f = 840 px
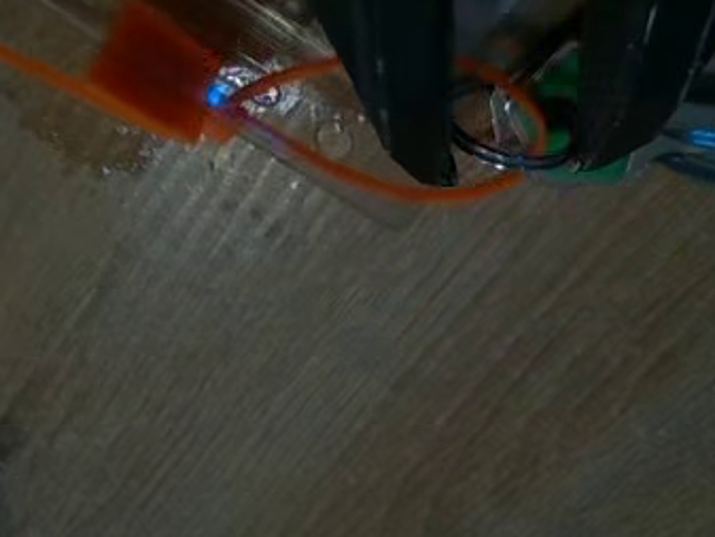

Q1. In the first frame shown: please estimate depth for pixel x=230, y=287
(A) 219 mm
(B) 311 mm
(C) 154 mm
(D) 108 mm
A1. C

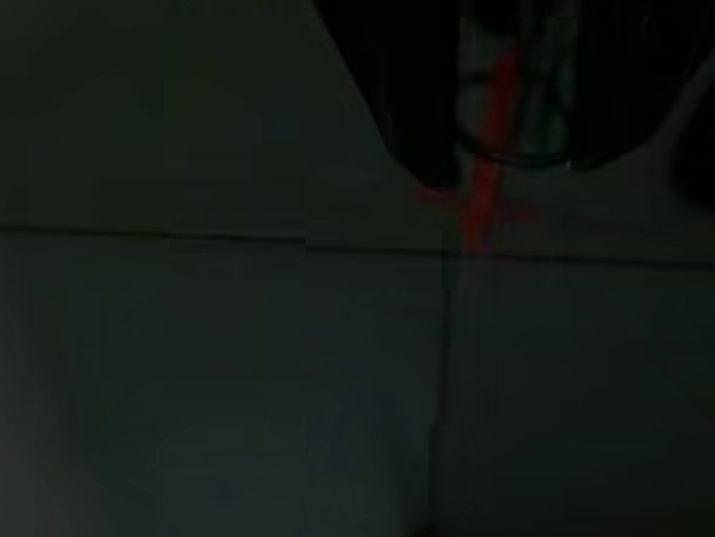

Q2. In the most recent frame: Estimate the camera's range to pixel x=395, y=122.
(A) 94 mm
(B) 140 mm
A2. A

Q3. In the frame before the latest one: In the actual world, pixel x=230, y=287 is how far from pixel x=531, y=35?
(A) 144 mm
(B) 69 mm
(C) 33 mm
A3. B

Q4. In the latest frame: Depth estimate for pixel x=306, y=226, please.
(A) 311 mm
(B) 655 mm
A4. B

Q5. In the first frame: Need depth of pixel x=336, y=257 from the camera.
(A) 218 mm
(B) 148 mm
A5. B

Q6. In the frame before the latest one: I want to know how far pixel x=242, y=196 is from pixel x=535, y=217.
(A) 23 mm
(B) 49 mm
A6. B

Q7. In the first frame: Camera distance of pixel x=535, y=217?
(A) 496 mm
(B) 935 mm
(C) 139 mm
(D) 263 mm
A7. C

